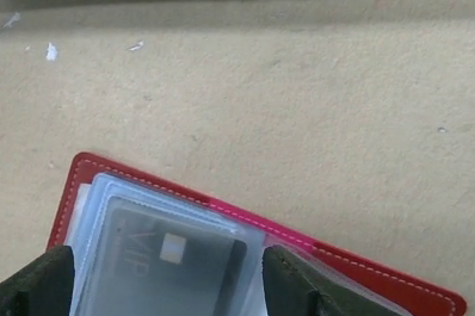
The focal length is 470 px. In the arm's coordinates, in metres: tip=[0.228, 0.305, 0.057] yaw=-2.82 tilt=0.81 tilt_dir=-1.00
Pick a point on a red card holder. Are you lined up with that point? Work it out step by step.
Red card holder: at (435, 307)
Spot straight below the gripper: (189, 238)
Gap right in the picture ≈ 0.093 m
Gap up in the picture ≈ -0.026 m
Picture right, in the arm's axes = (cos(yaw), sin(yaw)) = (cos(-2.82), sin(-2.82)) = (-0.949, -0.316)
Picture up, in the arm's axes = (-sin(yaw), cos(yaw)) = (0.316, -0.949)
Move = gap right × picture right + gap up × picture up = 0.093 × (-0.949, -0.316) + (-0.026) × (0.316, -0.949) = (-0.096, -0.005) m
Target = tip + move = (0.228, 0.305) + (-0.096, -0.005) = (0.132, 0.300) m
Distance to move = √((-0.096)² + (-0.005)²) = 0.096 m
Lined up (within 0.02 m)? 0.096 ≥ 0.02, so no
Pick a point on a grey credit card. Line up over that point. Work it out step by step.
Grey credit card: at (165, 272)
Spot straight below the gripper: (189, 238)
Gap right in the picture ≈ -0.009 m
Gap up in the picture ≈ -0.015 m
Picture right, in the arm's axes = (cos(yaw), sin(yaw)) = (cos(-2.82), sin(-2.82)) = (-0.949, -0.316)
Picture up, in the arm's axes = (-sin(yaw), cos(yaw)) = (0.316, -0.949)
Move = gap right × picture right + gap up × picture up = -0.009 × (-0.949, -0.316) + (-0.015) × (0.316, -0.949) = (0.004, 0.017) m
Target = tip + move = (0.228, 0.305) + (0.004, 0.017) = (0.232, 0.322) m
Distance to move = √(0.004² + 0.017²) = 0.017 m
Lined up already (within 0.02 m)? 0.017 < 0.02, so yes
